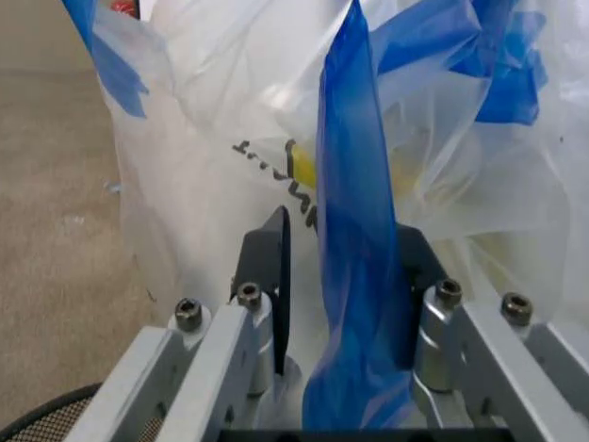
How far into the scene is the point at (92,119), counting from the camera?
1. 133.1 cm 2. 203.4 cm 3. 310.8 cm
1.
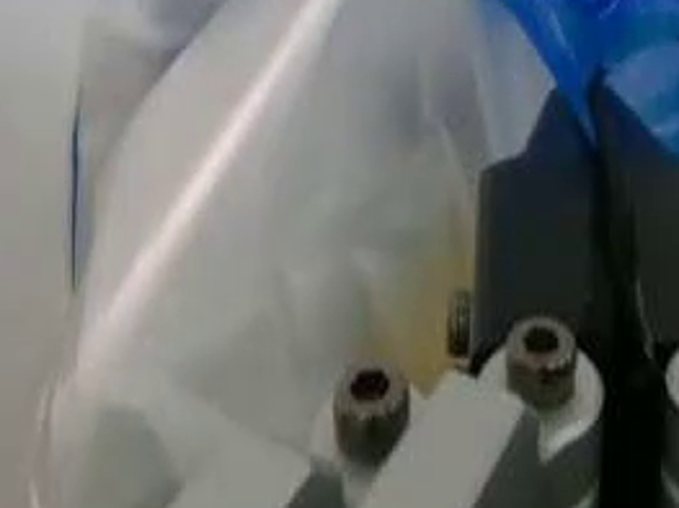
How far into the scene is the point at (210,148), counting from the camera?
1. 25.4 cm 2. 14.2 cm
1.
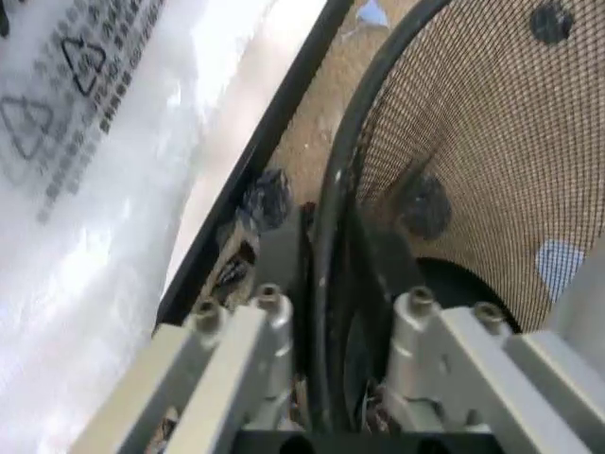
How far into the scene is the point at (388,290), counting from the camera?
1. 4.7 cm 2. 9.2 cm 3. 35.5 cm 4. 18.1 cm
2.
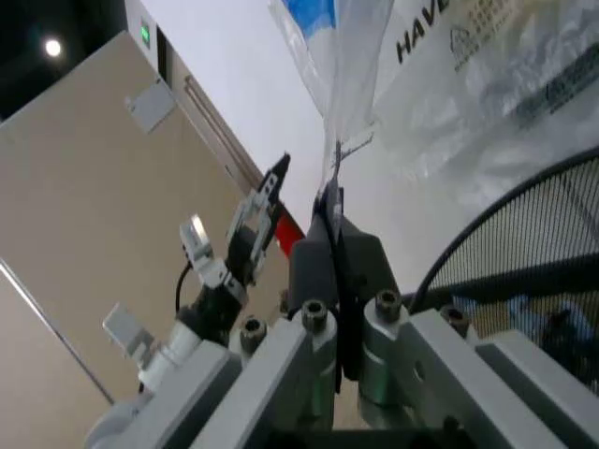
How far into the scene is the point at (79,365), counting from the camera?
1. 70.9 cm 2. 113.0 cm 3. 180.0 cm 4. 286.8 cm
3.
